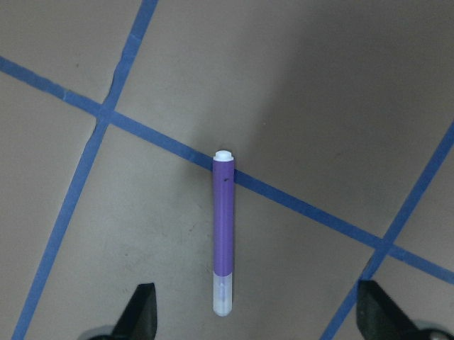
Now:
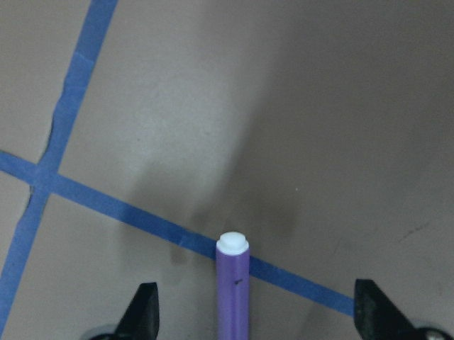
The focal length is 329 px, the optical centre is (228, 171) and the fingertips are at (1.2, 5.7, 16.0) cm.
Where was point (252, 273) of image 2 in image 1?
[236, 180]
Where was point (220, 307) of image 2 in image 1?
[215, 200]
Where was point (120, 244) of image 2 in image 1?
[151, 159]
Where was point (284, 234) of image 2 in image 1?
[257, 154]
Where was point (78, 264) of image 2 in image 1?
[123, 172]
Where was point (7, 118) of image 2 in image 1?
[85, 74]
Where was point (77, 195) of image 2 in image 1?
[126, 125]
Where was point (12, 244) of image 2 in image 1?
[81, 158]
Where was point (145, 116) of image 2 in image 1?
[171, 74]
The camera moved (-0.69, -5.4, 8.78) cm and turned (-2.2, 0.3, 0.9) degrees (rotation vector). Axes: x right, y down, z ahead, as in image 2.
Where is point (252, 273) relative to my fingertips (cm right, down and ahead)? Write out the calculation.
In image 1: (236, 180)
Lens distortion: small
Without the rotation = (236, 180) rotated by (2.2, -0.3, -0.9) degrees = (234, 167)
Parallax in y = 167 − 273 = -106 px
Pixels from centre = 167 − 171 = -4 px
Depth = (focal length × move down − pixels from centre × move ahead) / parallax = (329 × (-5.4) − (-4) × 8.78) / (-106) = (-1776.6 − (-35.12)) / (-106) = -1741.48 / (-106) = 16.4 cm
Right of the camera = (x − centre x) × depth / focal length = (252 − 228) × 16.4 / 329 = 1.2 cm
Down from the camera = (y − centre y) × depth / focal length = (273 − 171) × 16.4 / 329 = 5.1 cm
From the fingertips = (right, down, depth) − fingertips = (1.2, 5.1, 16.4) − (1.2, 5.7, 16.0) = (0.0, -0.6, 0.4) cm
Is that point where the fingertips would close? yes
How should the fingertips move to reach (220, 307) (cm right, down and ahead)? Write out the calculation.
In image 1: (215, 200)
Lens distortion: small
Without the rotation = (215, 200) rotated by (2.2, -0.3, -0.9) degrees = (214, 188)
Parallax in y = 188 − 307 = -119 px
Pixels from centre = 188 − 171 = 17 px
Depth = (focal length × move down − pixels from centre × move ahead) / parallax = (329 × (-5.4) − 17 × 8.78) / (-119) = (-1776.6 − 149.26) / (-119) = -1925.86 / (-119) = 16.2 cm
Right of the camera = (x − centre x) × depth / focal length = (220 − 228) × 16.2 / 329 = -0.4 cm
Down from the camera = (y − centre y) × depth / focal length = (307 − 171) × 16.2 / 329 = 6.7 cm
From the fingertips = (right, down, depth) − fingertips = (-0.4, 6.7, 16.2) − (1.2, 5.7, 16.0) = (-1.6, 1.0, 0.2) cm
Is that point where the fingertips would close? yes
